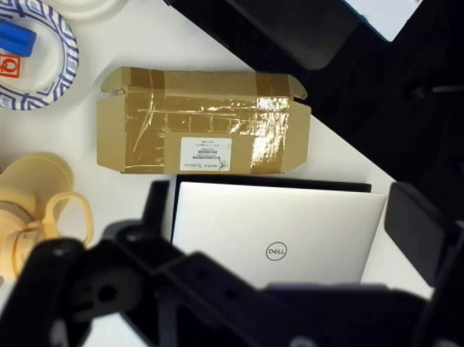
The laptop at pixel [285, 233] and the printed white label at pixel [205, 151] sit about 208 millimetres from each other.
From the camera's viewpoint, the closer of the printed white label at pixel [205, 151] and the laptop at pixel [285, 233] is the printed white label.
Width-wise, the box at pixel [188, 121] comes in at 142 millimetres.
From where the picture was taken, the box at pixel [188, 121] is about 536 millimetres away.
